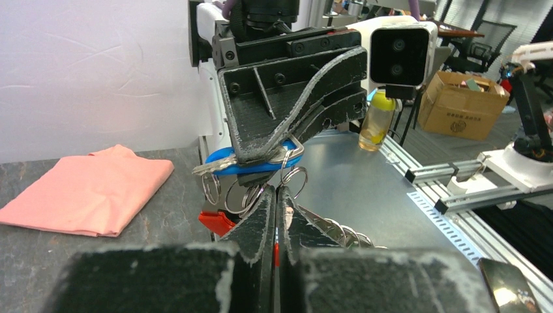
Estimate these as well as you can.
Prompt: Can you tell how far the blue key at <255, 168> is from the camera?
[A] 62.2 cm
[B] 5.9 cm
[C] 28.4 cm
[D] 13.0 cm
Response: D

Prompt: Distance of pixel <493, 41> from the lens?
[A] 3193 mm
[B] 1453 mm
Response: A

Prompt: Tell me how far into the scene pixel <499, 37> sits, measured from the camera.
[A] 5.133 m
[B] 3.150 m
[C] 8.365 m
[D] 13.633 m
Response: B

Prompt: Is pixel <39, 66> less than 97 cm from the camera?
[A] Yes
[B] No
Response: A

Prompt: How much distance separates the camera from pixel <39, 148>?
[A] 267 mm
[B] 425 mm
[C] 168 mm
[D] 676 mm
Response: D

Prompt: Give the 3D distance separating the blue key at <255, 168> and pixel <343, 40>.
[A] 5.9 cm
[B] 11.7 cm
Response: B

